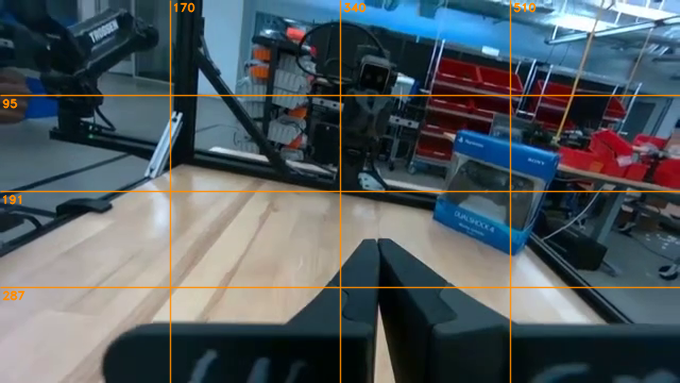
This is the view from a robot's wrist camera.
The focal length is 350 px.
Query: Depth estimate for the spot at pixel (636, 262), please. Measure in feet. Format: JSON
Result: {"result_ft": 9.3}
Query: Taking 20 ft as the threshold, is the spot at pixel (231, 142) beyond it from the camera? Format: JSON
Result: {"result": false}
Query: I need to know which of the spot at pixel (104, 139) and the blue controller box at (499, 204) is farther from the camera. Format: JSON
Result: {"result": "spot at pixel (104, 139)"}
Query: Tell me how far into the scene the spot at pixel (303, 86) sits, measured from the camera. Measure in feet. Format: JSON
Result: {"result_ft": 8.6}
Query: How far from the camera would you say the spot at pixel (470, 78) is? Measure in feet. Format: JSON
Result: {"result_ft": 11.8}
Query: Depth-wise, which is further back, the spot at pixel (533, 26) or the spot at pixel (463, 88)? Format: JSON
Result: {"result": "spot at pixel (533, 26)"}
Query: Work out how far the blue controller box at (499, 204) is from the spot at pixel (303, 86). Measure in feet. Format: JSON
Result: {"result_ft": 7.4}
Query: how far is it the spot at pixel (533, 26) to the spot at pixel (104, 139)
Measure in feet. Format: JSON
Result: {"result_ft": 16.4}
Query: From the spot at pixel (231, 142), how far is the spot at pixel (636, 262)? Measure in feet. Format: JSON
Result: {"result_ft": 12.2}
